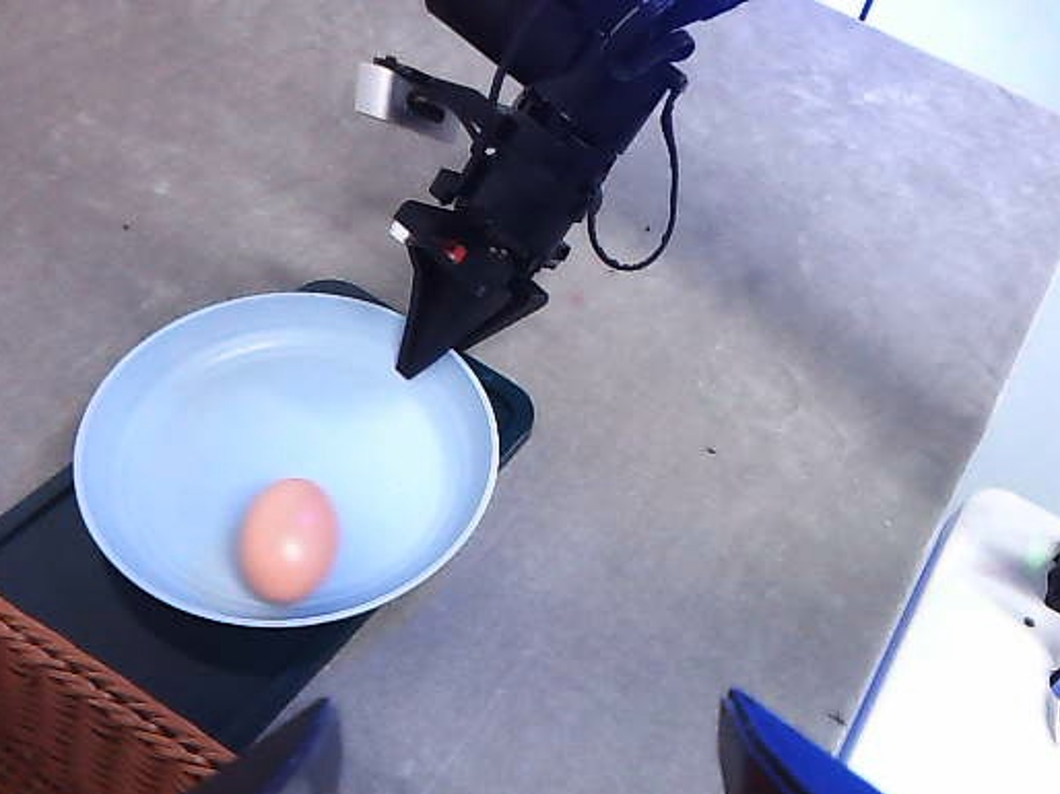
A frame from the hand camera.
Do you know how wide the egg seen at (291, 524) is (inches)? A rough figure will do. about 2 in
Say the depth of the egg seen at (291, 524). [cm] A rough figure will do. about 44 cm
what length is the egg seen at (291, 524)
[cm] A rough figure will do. about 6 cm
